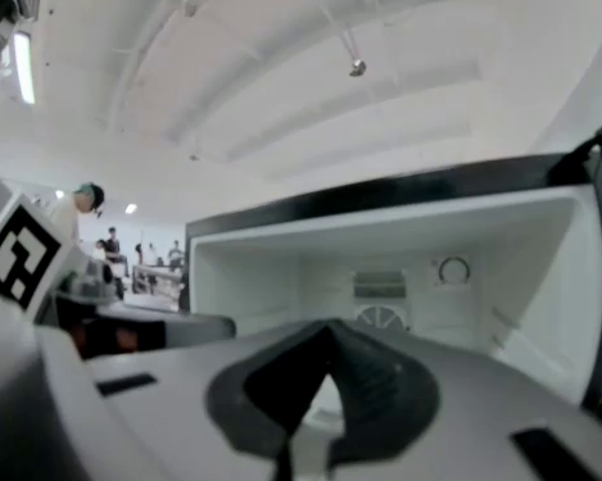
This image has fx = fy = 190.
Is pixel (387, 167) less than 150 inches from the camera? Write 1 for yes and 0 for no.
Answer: 1
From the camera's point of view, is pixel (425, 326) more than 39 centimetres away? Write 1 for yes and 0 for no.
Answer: 0
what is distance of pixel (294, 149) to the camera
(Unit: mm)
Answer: ~3056 millimetres
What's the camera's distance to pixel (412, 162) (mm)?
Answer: ~2475 millimetres
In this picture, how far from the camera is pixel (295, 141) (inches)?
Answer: ~117.2 inches
